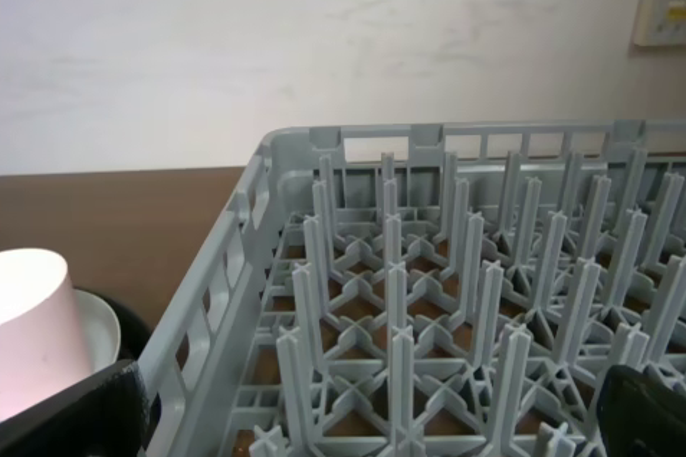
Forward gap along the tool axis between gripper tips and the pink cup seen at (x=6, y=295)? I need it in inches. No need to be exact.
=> Close to 7 inches.
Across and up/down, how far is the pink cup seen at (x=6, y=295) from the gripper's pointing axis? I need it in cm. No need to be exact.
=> Go 22 centimetres left and 9 centimetres down.
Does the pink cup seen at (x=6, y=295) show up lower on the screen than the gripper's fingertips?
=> No.
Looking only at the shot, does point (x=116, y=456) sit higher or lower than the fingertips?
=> Point (x=116, y=456) is lower in the shot.
